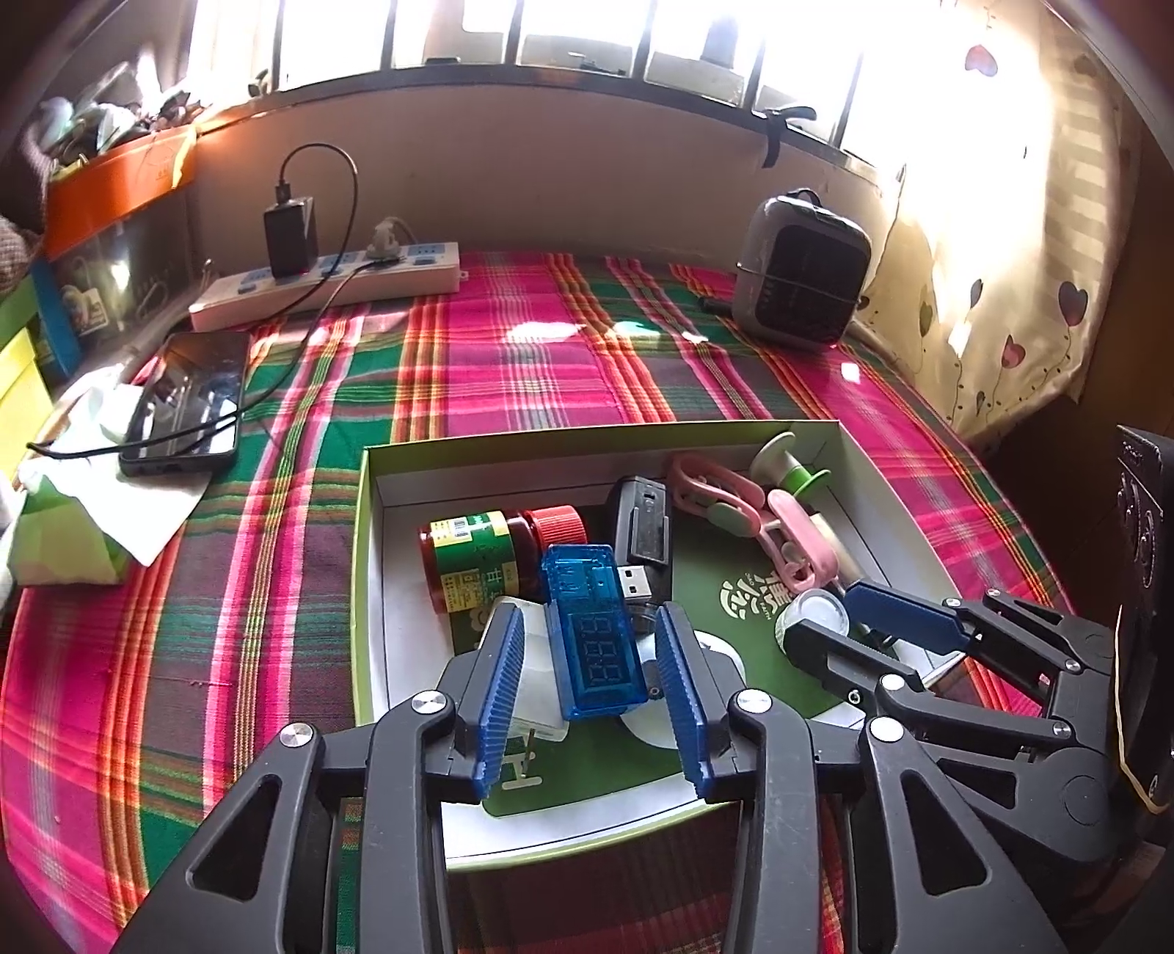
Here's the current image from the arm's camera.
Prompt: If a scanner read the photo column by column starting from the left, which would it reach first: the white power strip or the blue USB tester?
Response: the white power strip

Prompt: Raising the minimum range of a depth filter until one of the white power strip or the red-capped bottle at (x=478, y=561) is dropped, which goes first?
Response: the red-capped bottle

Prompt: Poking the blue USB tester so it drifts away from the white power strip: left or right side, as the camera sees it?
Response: left

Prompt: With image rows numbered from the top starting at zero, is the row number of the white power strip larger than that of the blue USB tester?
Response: no

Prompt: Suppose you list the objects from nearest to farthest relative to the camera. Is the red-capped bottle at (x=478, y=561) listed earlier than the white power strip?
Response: yes

